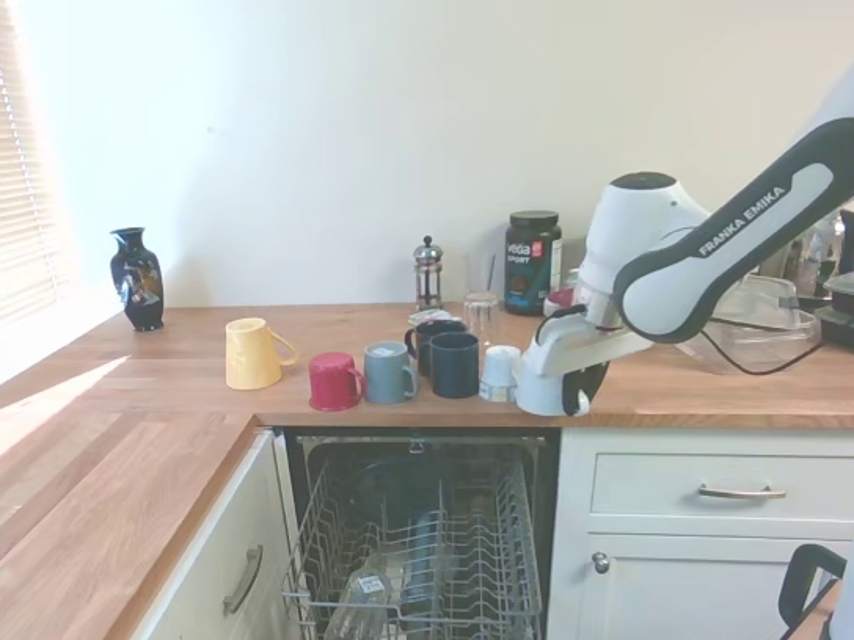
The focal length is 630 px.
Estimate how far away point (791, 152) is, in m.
0.49
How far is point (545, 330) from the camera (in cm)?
78.5
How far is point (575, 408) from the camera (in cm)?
89.8
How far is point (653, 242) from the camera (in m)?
0.59
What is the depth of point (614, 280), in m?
0.63
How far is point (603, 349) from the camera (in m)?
0.83
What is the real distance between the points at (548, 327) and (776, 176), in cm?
31.4
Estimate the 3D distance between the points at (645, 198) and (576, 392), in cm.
29.2
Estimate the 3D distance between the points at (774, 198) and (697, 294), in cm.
13.6
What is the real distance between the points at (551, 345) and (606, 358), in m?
0.11
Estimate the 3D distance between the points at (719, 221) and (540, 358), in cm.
29.2
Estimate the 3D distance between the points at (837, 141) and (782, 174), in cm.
4.1
